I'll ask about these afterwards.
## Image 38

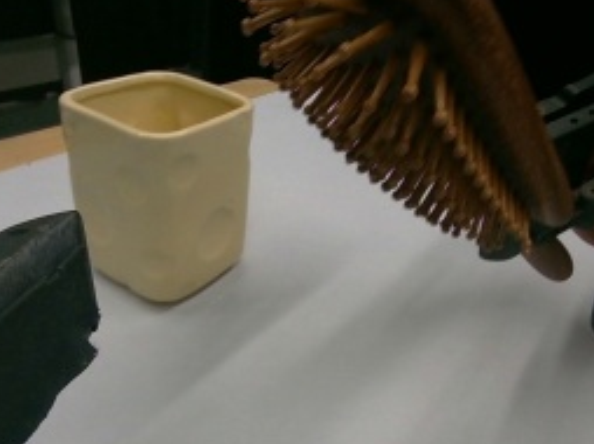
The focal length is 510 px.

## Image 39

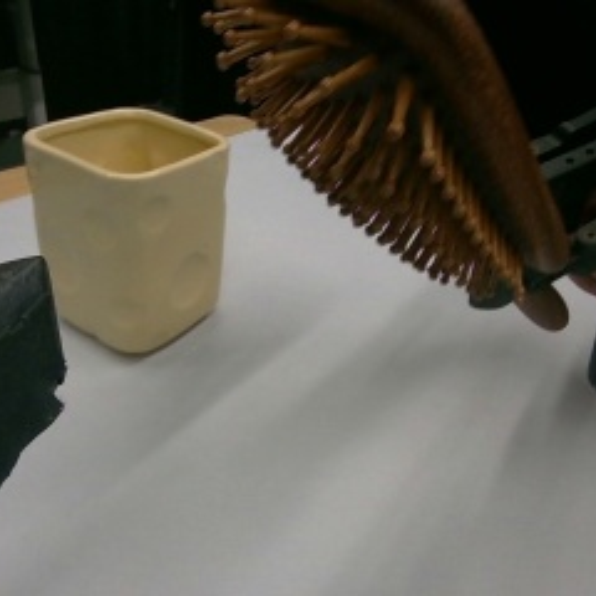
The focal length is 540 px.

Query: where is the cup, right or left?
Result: left
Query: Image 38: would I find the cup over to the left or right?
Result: left
